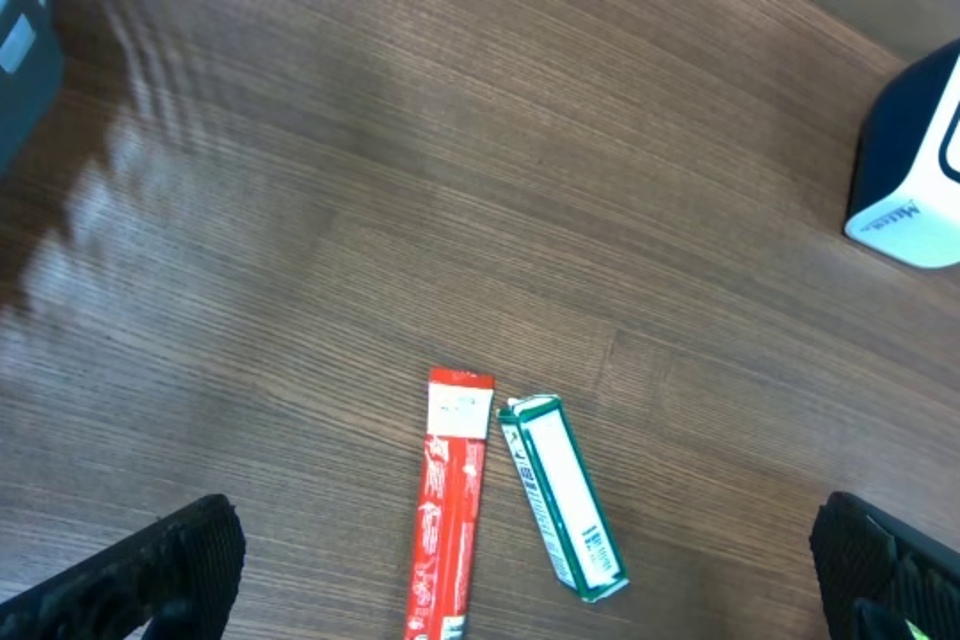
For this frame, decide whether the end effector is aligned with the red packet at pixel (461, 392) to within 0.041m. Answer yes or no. No
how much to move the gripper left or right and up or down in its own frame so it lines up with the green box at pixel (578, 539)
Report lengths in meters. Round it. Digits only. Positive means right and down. (0.02, 0.14)
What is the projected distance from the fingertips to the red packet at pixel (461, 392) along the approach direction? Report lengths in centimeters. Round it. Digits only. 17
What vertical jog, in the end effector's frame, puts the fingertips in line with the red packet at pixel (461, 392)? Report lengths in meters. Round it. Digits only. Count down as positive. 0.09
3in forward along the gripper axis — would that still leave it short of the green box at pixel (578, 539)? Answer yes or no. Yes
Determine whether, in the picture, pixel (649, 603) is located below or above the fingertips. Below
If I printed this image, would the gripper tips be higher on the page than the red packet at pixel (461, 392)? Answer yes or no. No
